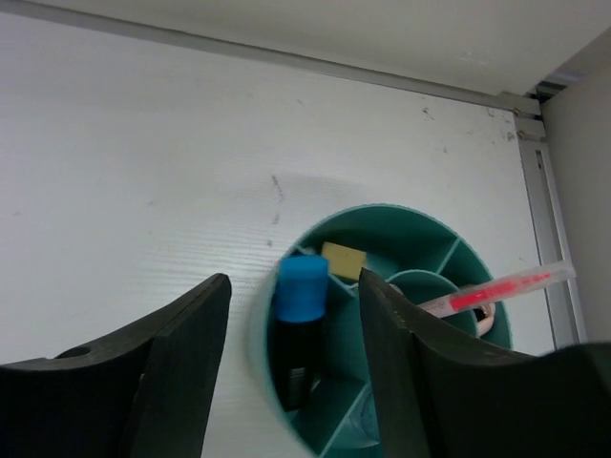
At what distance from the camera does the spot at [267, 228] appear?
0.299 meters
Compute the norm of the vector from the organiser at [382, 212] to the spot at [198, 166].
0.154 meters
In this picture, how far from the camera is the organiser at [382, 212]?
0.229 meters
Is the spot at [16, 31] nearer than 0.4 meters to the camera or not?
yes
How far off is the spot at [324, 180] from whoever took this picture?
0.325 meters
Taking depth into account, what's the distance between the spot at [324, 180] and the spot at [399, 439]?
0.255 meters
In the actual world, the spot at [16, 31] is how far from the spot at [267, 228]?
0.247 meters
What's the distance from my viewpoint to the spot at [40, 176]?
0.265 meters
